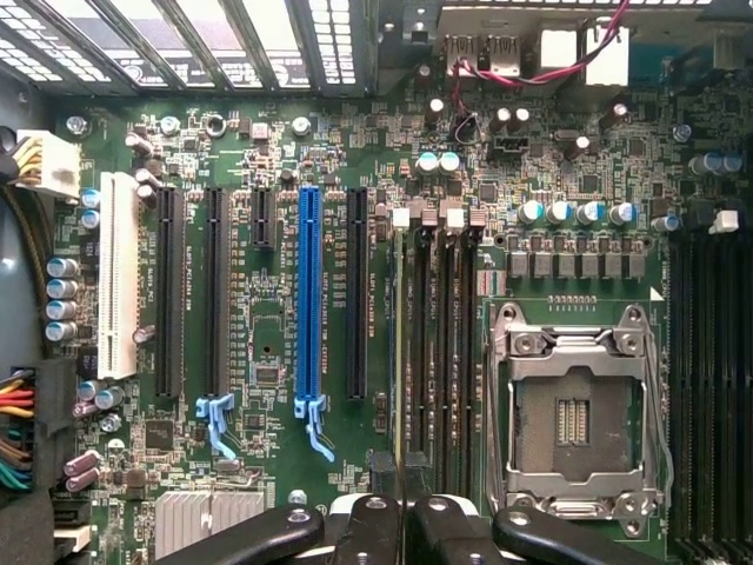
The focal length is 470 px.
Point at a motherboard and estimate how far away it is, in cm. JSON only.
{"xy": [361, 294], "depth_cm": 20.3}
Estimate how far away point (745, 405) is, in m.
0.206
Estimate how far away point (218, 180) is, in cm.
20.8
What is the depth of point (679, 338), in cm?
20.4
